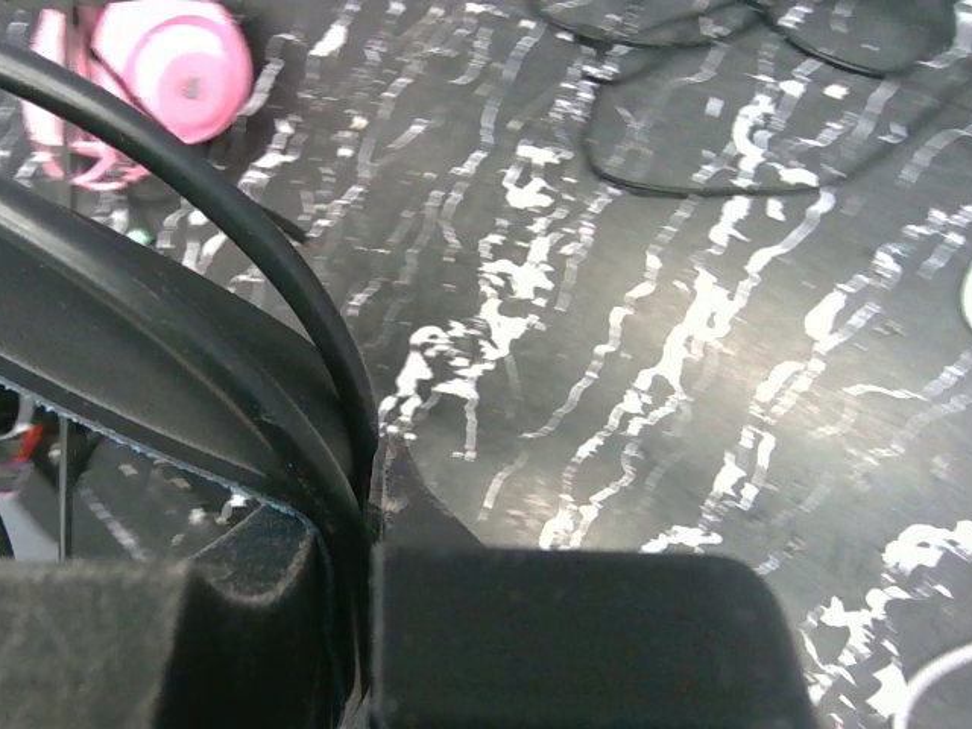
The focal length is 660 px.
**Question:** If I'm looking through this camera, how far away is the pink headphones located at column 164, row 46? Measure in inches.
**Answer:** 16.8 inches

**Question:** How far should the hand move laterally to line up with the pink headphones located at column 164, row 46? Measure in inches.
**Answer:** left: 5.4 inches

